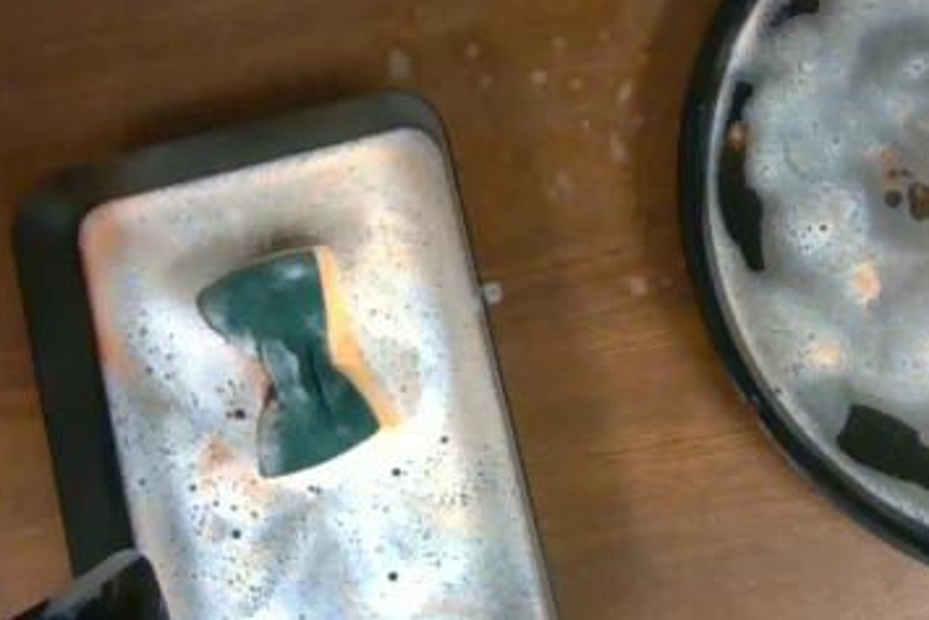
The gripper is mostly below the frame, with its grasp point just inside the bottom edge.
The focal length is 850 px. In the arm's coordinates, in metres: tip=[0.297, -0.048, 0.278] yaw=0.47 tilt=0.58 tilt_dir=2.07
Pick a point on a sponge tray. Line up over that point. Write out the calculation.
Sponge tray: pixel (56, 354)
Where the gripper would land: (599, 455)
Error right in the image ≈ -0.235 m
Error up in the image ≈ 0.042 m
Image right, in the arm's axes = (cos(yaw), sin(yaw)) = (cos(0.47), sin(0.47)) = (0.892, 0.453)
Image up, in the arm's axes = (-sin(yaw), cos(yaw)) = (-0.453, 0.892)
Move = error right · image right + error up · image up = -0.235 · (0.892, 0.453) + 0.042 · (-0.453, 0.892) = (-0.229, -0.069) m
New position = tip + move = (0.297, -0.048) + (-0.229, -0.069) = (0.068, -0.117) m
Length of the move = √((-0.229)² + (-0.069)²) = 0.239 m
Lined up before moving (within 0.02 m)? 0.239 ≥ 0.02, so no
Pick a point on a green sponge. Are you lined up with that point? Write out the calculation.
Green sponge: pixel (289, 362)
Where the gripper would land: (599, 455)
Error right in the image ≈ -0.127 m
Error up in the image ≈ 0.039 m
Image right, in the arm's axes = (cos(yaw), sin(yaw)) = (cos(0.47), sin(0.47)) = (0.892, 0.453)
Image up, in the arm's axes = (-sin(yaw), cos(yaw)) = (-0.453, 0.892)
Move = error right · image right + error up · image up = -0.127 · (0.892, 0.453) + 0.039 · (-0.453, 0.892) = (-0.131, -0.023) m
New position = tip + move = (0.297, -0.048) + (-0.131, -0.023) = (0.166, -0.071) m
Length of the move = √((-0.131)² + (-0.023)²) = 0.133 m
Lined up (within 0.02 m)? 0.133 ≥ 0.02, so no
